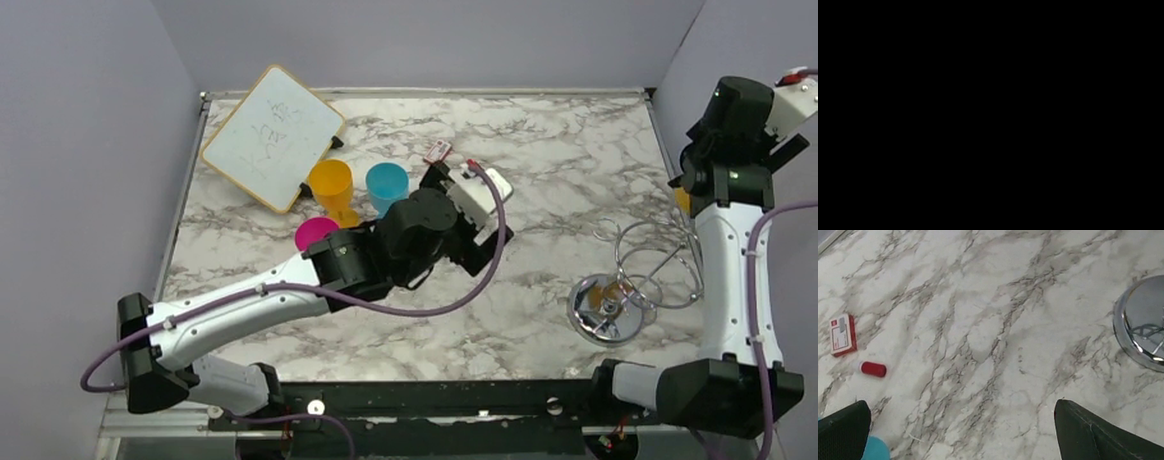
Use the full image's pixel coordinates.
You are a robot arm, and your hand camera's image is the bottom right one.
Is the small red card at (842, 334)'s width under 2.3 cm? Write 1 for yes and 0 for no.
0
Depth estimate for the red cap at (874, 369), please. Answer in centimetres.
Close to 49.1 cm.
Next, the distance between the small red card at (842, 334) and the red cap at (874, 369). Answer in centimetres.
About 9.2 cm, straight-line.
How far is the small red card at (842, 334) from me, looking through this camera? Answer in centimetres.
The small red card at (842, 334) sits about 52.6 cm away.
